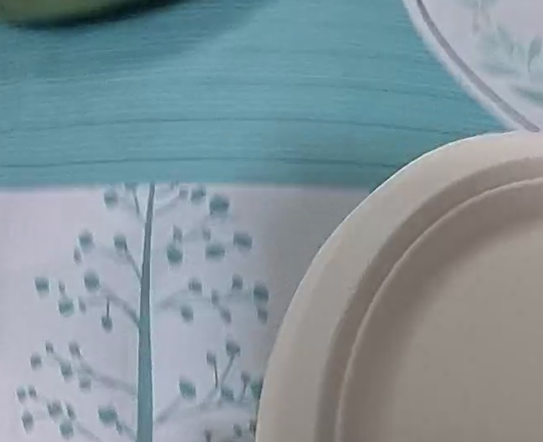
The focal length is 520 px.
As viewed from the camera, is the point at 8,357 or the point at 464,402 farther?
the point at 8,357

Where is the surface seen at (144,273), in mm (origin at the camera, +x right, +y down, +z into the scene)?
(-41, 16, 161)

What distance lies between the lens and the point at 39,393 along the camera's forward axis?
0.15 metres

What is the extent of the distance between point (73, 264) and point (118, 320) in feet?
0.09

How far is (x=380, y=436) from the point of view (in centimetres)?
11.5

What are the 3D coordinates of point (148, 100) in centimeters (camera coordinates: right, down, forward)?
(-4.6, -4.7, 18.9)

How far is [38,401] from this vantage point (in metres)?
0.15

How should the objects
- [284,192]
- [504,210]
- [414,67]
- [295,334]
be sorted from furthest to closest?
[414,67], [284,192], [504,210], [295,334]

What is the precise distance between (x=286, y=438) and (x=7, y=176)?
0.15 metres

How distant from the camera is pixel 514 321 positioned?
5.15 inches

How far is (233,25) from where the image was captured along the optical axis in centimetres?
20.4

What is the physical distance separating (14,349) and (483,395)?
14.6 cm

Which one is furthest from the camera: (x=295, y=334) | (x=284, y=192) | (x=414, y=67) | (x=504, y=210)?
(x=414, y=67)

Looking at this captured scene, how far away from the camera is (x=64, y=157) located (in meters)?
0.18

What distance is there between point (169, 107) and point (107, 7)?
0.194 ft

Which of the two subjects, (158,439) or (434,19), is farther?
(434,19)

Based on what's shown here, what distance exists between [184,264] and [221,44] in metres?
0.09

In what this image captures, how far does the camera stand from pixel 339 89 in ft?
0.61

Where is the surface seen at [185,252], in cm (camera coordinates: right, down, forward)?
(-2.7, 0.9, 16.4)

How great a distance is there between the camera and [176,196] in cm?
17.2

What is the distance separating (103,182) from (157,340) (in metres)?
0.06

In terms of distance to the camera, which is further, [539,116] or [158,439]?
[539,116]

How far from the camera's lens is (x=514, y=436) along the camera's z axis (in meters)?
0.12
